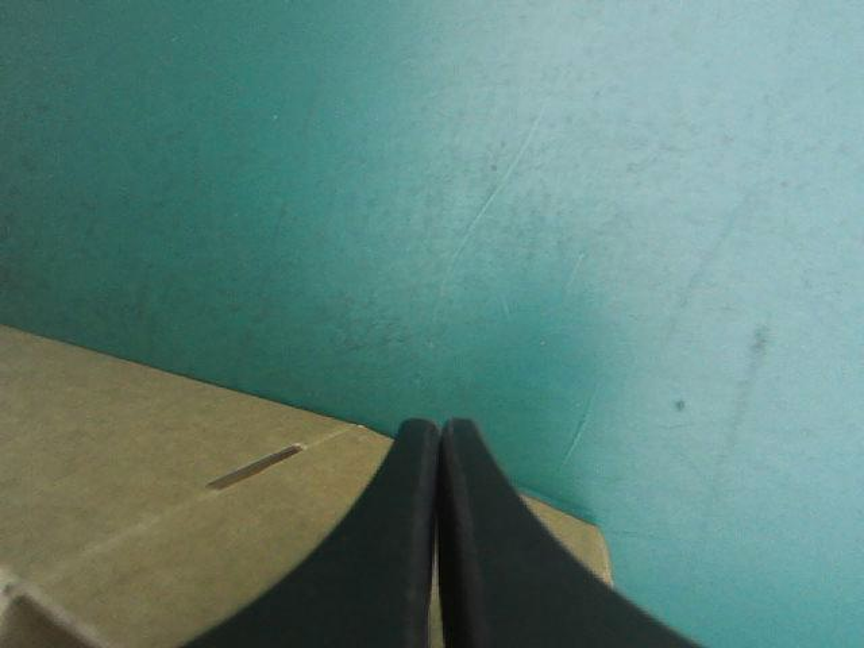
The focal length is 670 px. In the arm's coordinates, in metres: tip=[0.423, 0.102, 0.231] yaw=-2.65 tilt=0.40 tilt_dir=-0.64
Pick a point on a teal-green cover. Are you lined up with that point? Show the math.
Teal-green cover: at (562, 223)
Going straight down, the gripper lands at: (496, 372)
Offset right in the image ≈ 0.025 m
Offset up in the image ≈ 0.061 m
Image right, in the arm's axes = (cos(yaw), sin(yaw)) = (cos(-2.65), sin(-2.65)) = (-0.882, -0.472)
Image up, in the arm's axes = (-sin(yaw), cos(yaw)) = (0.472, -0.882)
Move = offset right × image right + offset up × image up = 0.025 × (-0.882, -0.472) + 0.061 × (0.472, -0.882) = (0.007, -0.066) m
New position = tip + move = (0.423, 0.102) + (0.007, -0.066) = (0.430, 0.036) m
Length of the move = √(0.007² + (-0.066)²) = 0.066 m
Lined up (within 0.02 m)? 0.066 ≥ 0.02, so no
